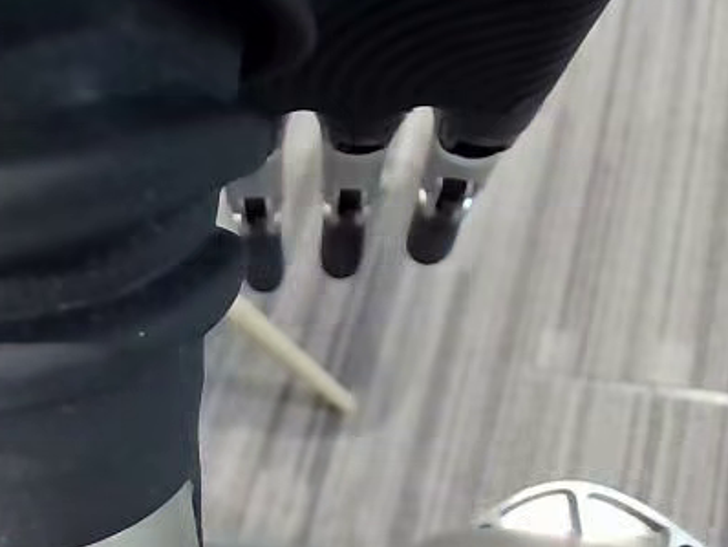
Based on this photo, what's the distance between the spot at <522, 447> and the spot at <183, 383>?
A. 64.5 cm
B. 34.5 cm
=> A
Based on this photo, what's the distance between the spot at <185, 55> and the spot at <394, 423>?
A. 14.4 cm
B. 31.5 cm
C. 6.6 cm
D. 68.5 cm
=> D
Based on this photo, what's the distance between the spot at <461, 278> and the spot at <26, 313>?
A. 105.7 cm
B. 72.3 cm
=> B
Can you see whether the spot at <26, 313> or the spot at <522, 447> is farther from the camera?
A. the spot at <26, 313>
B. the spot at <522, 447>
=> B
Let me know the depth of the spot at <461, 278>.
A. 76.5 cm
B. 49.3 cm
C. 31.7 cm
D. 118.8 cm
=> A
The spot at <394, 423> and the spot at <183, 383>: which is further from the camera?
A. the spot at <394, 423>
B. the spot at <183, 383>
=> A
